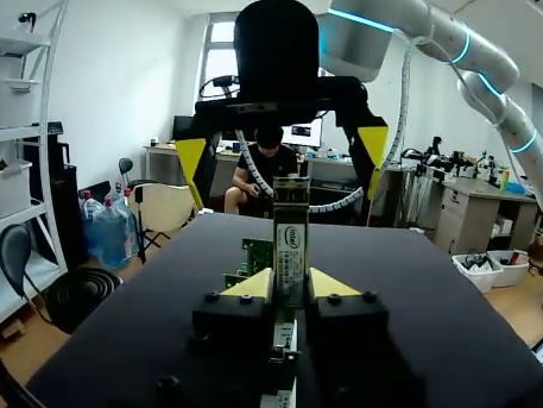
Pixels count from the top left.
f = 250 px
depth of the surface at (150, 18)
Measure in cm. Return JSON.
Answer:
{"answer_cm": 203.2}
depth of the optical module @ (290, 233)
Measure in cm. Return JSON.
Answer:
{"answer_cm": 10.9}
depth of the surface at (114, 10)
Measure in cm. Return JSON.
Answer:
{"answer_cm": 150.0}
